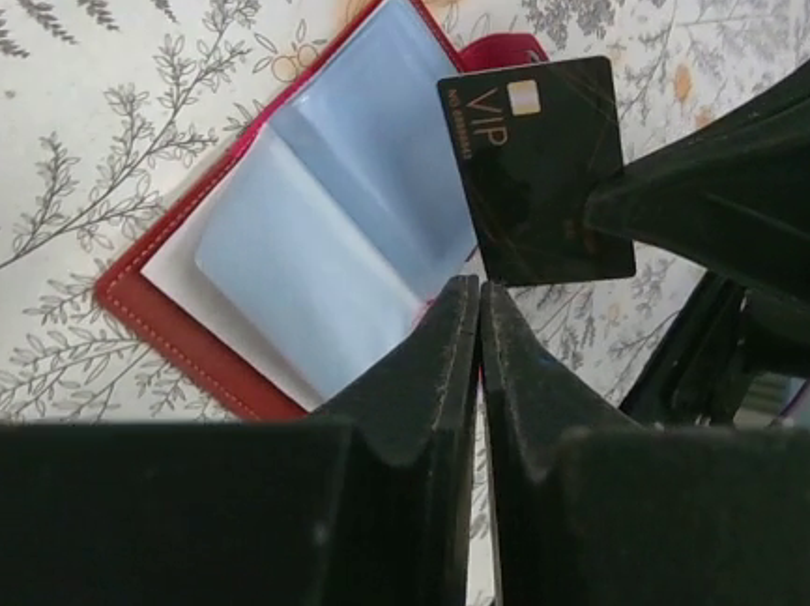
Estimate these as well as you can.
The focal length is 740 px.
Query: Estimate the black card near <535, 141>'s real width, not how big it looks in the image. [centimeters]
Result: ~5.2cm.
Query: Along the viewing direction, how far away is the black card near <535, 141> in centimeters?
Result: ~23.2cm.
